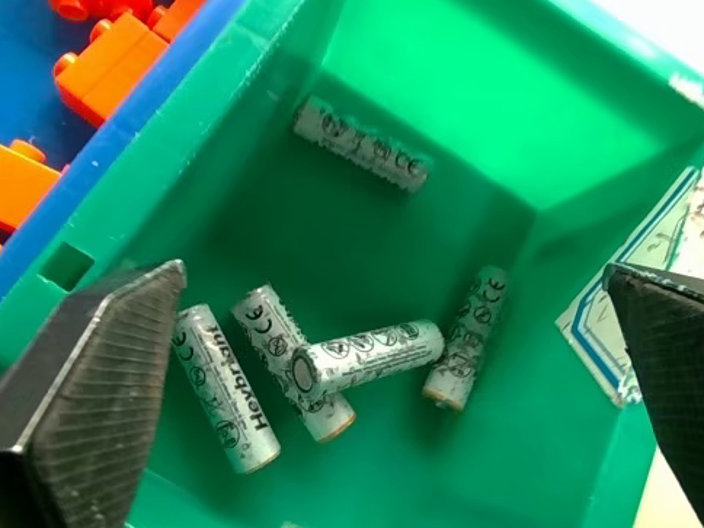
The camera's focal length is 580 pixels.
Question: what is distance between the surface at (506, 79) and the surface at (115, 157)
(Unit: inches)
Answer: I get 4.5 in.

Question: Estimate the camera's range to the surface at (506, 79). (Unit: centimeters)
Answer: 16.6 cm, roughly.

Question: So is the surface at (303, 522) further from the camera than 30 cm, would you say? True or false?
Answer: false

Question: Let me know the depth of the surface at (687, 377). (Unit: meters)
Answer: The camera is 0.079 m from the surface at (687, 377).

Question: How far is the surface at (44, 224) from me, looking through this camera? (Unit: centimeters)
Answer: The depth is 10.0 cm.

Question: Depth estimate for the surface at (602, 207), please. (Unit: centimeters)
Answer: Close to 17.5 cm.

